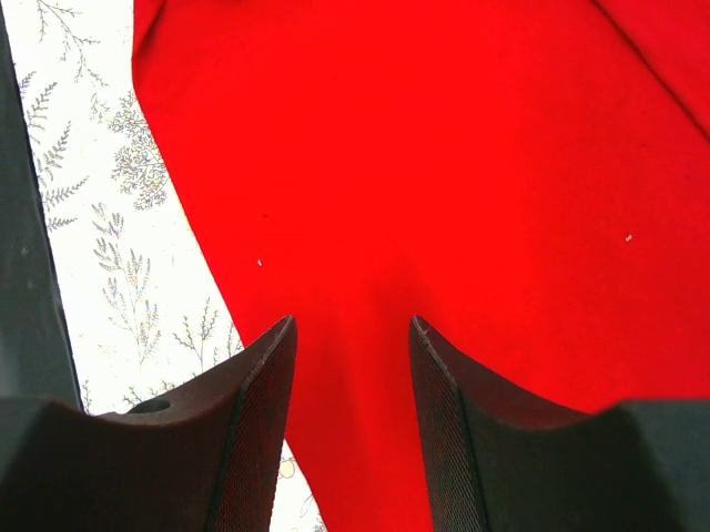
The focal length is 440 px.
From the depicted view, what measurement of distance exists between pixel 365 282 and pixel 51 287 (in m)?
0.201

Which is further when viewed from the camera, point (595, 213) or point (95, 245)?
point (95, 245)

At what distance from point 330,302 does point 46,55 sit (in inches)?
10.17

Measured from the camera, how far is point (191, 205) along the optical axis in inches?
10.17

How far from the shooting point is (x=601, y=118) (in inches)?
8.70

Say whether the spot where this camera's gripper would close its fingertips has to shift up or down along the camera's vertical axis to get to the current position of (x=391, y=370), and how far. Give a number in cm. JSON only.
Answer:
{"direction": "down", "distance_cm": 3.3}

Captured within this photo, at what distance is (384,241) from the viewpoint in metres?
0.236

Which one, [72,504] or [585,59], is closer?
[72,504]

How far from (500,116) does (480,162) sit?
2.7cm

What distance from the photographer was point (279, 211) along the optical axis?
248mm

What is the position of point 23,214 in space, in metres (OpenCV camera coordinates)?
(-0.217, -0.037, 0.281)

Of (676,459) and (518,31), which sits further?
(518,31)

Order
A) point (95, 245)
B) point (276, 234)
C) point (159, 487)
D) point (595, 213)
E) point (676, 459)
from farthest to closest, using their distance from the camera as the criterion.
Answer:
point (95, 245) > point (276, 234) > point (595, 213) > point (159, 487) > point (676, 459)

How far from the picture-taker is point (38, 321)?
0.272 meters

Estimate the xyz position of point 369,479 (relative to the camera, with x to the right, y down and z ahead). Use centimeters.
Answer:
(0.8, 10.8, 22.6)

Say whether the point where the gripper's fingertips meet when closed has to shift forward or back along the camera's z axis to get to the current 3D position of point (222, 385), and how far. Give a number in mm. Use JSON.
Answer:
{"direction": "back", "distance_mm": 62}

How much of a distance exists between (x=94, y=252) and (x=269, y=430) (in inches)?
8.84

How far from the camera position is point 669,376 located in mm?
205

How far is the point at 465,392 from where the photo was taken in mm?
83

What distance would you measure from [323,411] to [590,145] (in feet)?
0.643

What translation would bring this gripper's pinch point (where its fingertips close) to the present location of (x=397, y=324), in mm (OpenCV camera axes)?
(24, 9, 81)

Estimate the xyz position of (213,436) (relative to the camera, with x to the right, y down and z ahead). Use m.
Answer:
(-0.021, 0.025, 0.065)

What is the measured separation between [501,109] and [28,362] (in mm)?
320

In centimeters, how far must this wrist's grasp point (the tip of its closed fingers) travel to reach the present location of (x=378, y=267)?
8.9

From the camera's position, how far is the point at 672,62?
0.215 meters

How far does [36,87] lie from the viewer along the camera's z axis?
11.39 inches

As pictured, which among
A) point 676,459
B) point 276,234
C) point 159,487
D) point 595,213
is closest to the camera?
point 676,459
